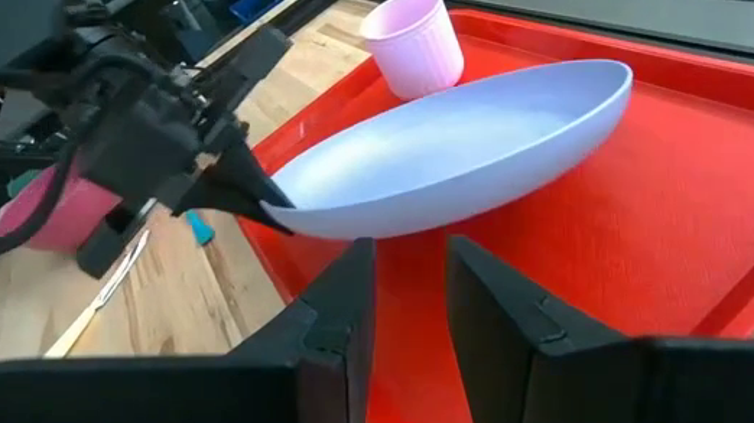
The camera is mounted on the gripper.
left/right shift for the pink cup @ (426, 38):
4.5 cm right
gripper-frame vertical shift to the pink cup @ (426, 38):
2.5 cm up
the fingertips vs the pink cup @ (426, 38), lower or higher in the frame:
lower
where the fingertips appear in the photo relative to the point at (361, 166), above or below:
below
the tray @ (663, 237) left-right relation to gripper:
right
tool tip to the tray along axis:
16.1 cm
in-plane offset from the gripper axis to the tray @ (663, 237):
17.5 cm right, then 8.0 cm down
